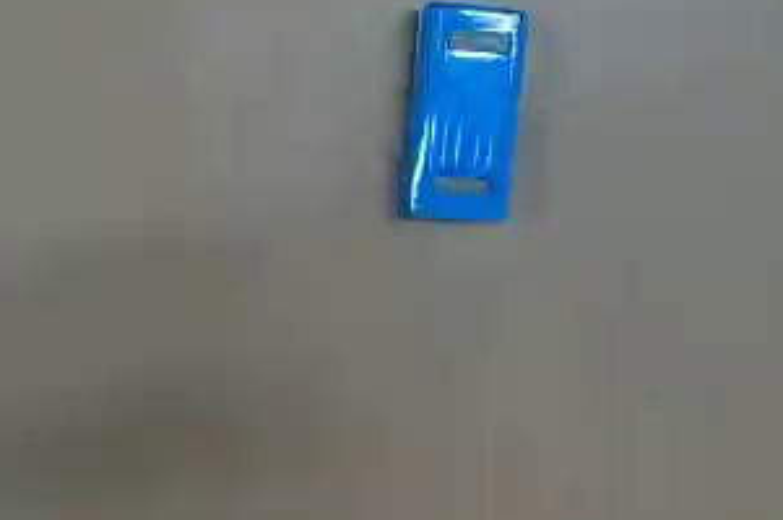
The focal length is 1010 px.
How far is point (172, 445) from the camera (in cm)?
56.7
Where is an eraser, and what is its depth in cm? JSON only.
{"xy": [466, 107], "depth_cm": 50.9}
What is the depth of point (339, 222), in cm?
54.8
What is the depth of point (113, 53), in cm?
53.4
